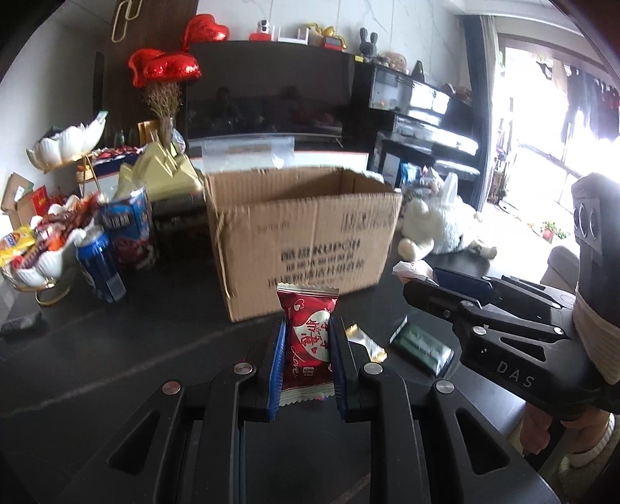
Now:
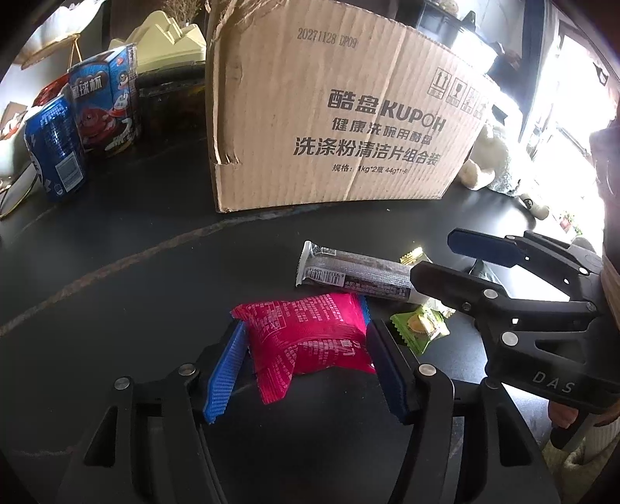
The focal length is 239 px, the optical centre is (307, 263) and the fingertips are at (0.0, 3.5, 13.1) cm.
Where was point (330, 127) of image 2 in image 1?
[285, 270]
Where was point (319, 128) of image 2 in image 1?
[279, 272]
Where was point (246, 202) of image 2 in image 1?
[246, 315]
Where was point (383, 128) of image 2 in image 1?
[317, 261]
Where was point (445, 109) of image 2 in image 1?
[357, 234]
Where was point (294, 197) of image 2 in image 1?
[272, 309]
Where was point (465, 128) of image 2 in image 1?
[380, 235]
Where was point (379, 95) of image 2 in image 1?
[309, 245]
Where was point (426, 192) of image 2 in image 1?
[363, 284]
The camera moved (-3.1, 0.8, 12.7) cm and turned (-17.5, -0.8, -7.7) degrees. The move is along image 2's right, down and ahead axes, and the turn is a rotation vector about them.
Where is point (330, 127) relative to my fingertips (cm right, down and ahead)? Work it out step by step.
In image 1: (285, 270)
Lens distortion: too large to triangulate
Depth by eye ≈ 13.0 cm
Right of the camera ≈ 1.5 cm
Down from the camera ≈ -8.4 cm
From the fingertips = (right, down, depth) - fingertips = (1.5, -8.4, 13.0) - (0.0, 3.5, 13.1) = (1.5, -11.9, -0.1) cm
Would closing now pinch that exact spot? no
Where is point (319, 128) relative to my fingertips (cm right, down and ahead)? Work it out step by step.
In image 1: (279, 272)
Lens distortion: too large to triangulate
Depth by eye ≈ 12.9 cm
Right of the camera ≈ 0.8 cm
Down from the camera ≈ -8.3 cm
From the fingertips = (right, down, depth) - fingertips = (0.8, -8.3, 12.9) - (0.0, 3.5, 13.1) = (0.8, -11.8, -0.2) cm
Would closing now pinch that exact spot? no
